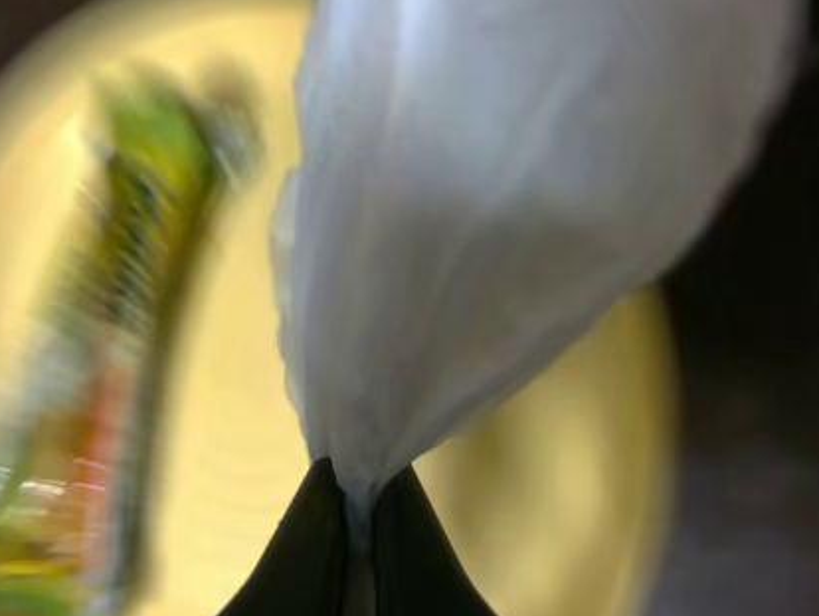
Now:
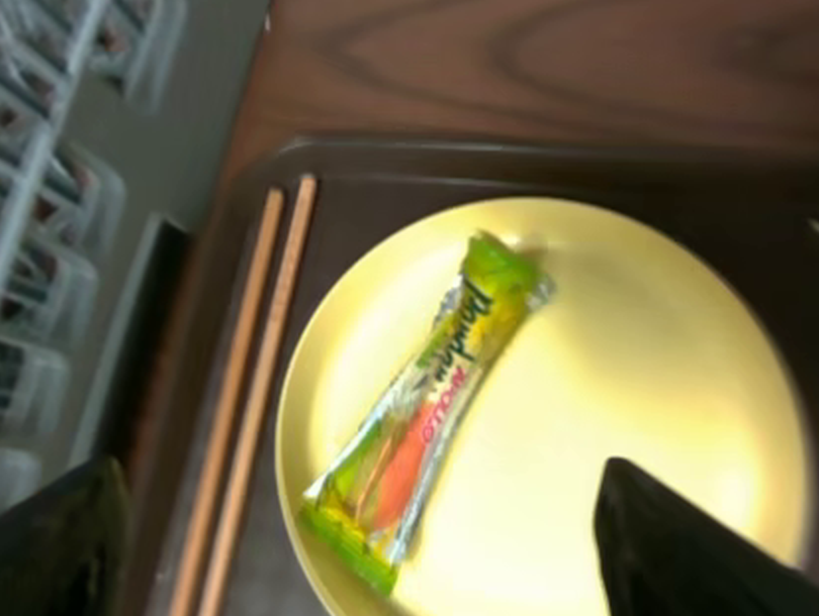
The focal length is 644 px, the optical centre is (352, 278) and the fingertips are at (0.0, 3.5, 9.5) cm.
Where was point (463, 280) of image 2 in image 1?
[111, 162]
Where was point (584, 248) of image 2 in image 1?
[287, 56]
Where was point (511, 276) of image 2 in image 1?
[183, 136]
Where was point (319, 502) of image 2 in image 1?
out of view
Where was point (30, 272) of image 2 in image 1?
out of view
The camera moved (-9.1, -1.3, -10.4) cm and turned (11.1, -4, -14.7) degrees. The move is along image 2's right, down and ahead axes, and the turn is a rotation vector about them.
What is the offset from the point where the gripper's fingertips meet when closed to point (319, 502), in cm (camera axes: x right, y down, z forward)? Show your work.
In image 1: out of view, so can't triangulate
Estimated depth ≈ 25.0 cm
Right of the camera = (x - centre x) * depth / focal length = (319 - 352) * 25.0 / 644 = -1.3 cm
Down from the camera = (y - centre y) * depth / focal length = (502 - 278) * 25.0 / 644 = 8.7 cm
Offset = (right, down, depth) - fingertips = (-1.3, 8.7, 25.0) - (0.0, 3.5, 9.5) = (-1.3, 5.2, 15.5) cm
Would the fingertips close on that exact spot? no
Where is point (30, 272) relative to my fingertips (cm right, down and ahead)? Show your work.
In image 1: out of view, so can't triangulate
Estimated depth ≈ 24.8 cm
Right of the camera = (x - centre x) * depth / focal length = (30 - 352) * 24.8 / 644 = -12.4 cm
Down from the camera = (y - centre y) * depth / focal length = (272 - 278) * 24.8 / 644 = -0.2 cm
Offset = (right, down, depth) - fingertips = (-12.4, -0.2, 24.8) - (0.0, 3.5, 9.5) = (-12.4, -3.7, 15.3) cm
Would the fingertips close on that exact spot? no
